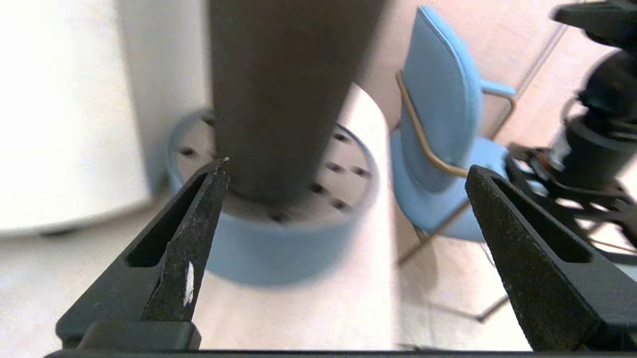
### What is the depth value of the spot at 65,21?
Approx. 121 millimeters

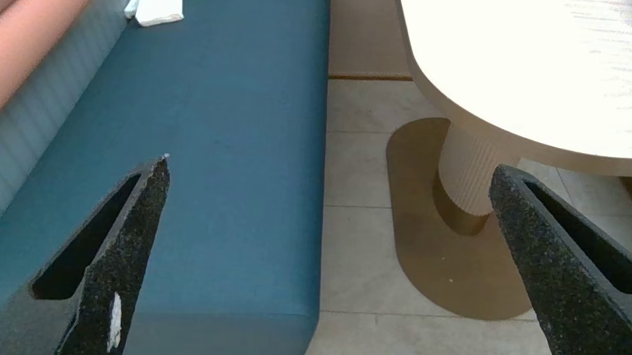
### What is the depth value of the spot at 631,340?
Approx. 74 millimeters

